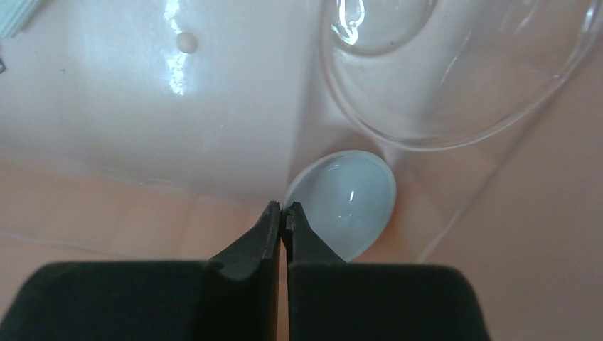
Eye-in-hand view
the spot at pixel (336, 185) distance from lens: 153 millimetres
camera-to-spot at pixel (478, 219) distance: 118 millimetres
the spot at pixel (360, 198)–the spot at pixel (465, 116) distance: 61 millimetres
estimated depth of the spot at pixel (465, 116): 131 millimetres
